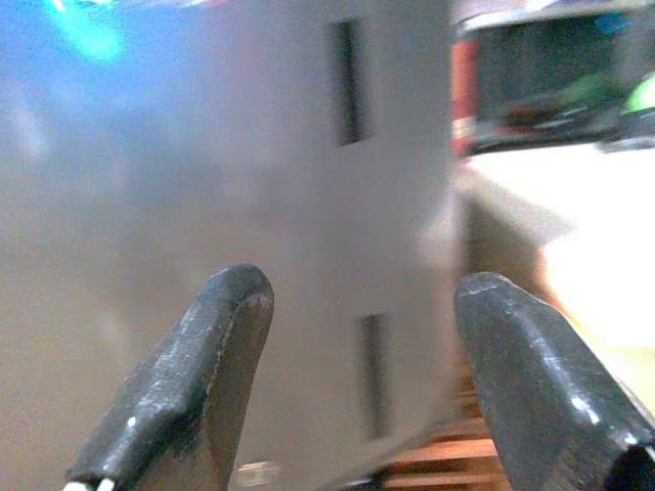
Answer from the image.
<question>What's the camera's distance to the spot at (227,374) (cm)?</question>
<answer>6.8</answer>
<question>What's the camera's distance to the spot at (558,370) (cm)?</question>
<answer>6.1</answer>
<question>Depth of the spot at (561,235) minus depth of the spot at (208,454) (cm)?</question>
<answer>33.8</answer>
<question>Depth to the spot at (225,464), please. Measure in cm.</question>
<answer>7.1</answer>
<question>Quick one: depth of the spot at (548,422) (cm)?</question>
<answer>6.2</answer>
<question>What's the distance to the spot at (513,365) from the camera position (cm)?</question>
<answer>7.2</answer>
